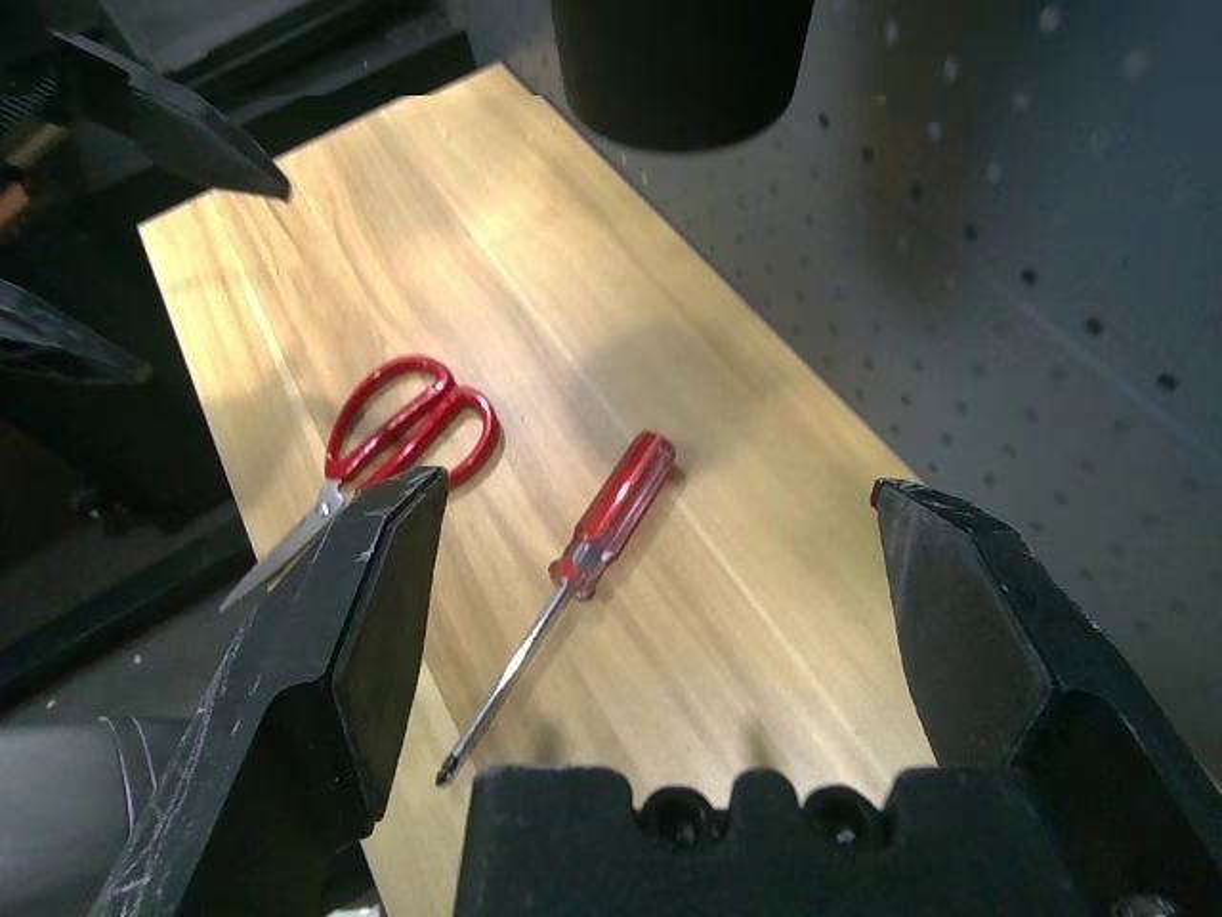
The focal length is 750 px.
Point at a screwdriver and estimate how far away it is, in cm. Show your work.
Pixel: (617, 511)
Opposite edges: (438, 784), (663, 438)
Apparent size = √((663 - 438)² + (784 - 438)²) = 413 px
True size ≈ 18.0 cm
Distance = focal length · true size / apparent size = 750 · 18.0 / 413 = 32.7 cm
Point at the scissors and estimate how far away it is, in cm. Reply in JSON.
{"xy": [426, 415], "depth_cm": 40.9}
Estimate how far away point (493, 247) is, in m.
0.477
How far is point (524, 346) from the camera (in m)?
0.430
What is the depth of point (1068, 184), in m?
0.207
